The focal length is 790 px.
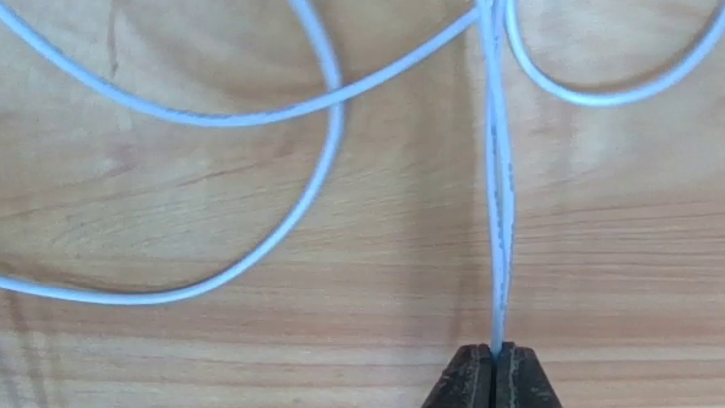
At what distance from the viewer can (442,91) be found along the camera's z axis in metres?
0.143

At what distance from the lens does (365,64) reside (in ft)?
0.464

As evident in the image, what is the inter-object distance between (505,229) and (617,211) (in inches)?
0.94

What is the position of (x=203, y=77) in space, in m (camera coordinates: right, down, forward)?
(-0.026, -0.021, 0.142)

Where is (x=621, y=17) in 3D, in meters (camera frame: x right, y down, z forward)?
(0.046, -0.033, 0.138)

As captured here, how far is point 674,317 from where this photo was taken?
0.541ft

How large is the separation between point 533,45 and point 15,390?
0.123 m

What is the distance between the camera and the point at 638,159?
0.149 metres

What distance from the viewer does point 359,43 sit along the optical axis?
140 mm

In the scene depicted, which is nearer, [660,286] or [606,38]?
[606,38]

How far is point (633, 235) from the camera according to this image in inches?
6.15

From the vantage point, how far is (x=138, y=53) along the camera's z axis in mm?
140

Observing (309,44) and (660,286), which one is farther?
(660,286)

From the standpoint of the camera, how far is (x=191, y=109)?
145mm

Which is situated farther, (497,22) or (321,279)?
(321,279)

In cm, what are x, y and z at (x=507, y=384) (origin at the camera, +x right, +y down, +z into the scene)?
(2.2, 2.7, 11.6)

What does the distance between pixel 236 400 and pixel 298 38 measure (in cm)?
7.8

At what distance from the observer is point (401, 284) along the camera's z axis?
0.525ft

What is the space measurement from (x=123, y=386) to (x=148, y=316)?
0.018m

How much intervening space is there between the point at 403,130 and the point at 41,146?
0.062 metres

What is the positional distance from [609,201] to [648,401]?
0.054 m
